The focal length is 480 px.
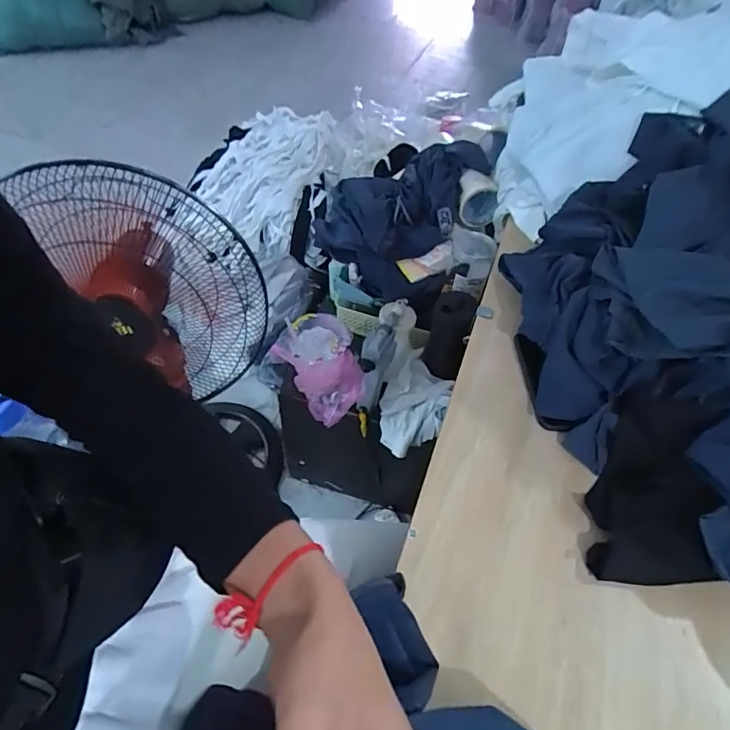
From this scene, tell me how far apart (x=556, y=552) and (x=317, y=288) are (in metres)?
1.15

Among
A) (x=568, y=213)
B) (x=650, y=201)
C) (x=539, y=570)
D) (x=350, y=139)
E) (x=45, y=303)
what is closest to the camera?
(x=45, y=303)

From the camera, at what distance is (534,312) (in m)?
0.67

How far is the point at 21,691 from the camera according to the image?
0.32m

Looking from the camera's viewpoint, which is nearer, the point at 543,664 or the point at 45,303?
the point at 45,303

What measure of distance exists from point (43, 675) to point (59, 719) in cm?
3.4

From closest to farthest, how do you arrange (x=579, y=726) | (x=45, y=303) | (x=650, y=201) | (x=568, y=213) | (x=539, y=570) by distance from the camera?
(x=45, y=303), (x=579, y=726), (x=539, y=570), (x=650, y=201), (x=568, y=213)

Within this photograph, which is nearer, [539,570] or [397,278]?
[539,570]

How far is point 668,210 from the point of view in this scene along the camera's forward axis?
0.60 meters

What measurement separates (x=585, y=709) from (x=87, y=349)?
20.29 inches

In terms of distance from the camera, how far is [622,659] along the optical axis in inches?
18.01

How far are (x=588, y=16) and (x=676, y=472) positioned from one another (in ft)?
2.94

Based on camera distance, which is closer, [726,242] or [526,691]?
[526,691]

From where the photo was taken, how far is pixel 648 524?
0.50 meters

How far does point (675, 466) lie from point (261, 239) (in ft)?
3.95

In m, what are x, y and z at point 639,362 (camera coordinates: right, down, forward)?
(0.331, -0.003, 0.575)

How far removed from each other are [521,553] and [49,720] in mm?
414

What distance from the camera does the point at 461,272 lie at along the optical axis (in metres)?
1.00

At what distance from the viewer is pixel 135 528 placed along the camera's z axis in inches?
14.69

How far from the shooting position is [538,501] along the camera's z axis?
539 millimetres

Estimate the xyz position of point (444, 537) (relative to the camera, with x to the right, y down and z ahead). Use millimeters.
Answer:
(83, 180, 505)

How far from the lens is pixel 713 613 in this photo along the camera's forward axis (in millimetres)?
481

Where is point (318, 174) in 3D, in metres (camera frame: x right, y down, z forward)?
(-0.136, -0.556, 1.390)
